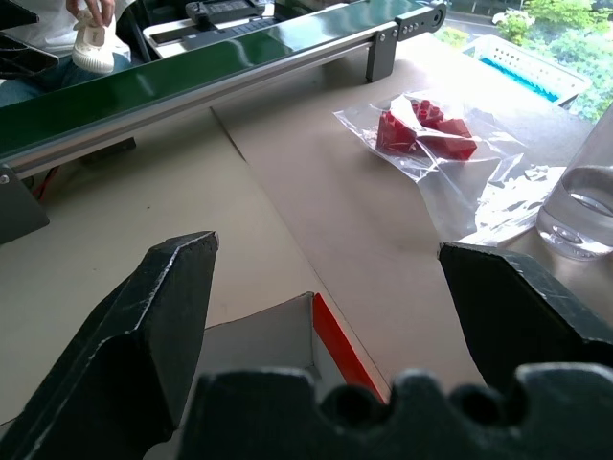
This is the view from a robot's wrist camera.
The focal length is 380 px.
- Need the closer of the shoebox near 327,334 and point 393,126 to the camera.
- The shoebox near 327,334.
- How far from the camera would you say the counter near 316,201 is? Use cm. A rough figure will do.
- 34cm.
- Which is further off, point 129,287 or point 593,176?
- Point 593,176.
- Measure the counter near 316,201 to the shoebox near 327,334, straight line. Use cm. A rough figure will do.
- 19cm.
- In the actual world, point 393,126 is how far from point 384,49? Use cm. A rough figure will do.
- 18cm.
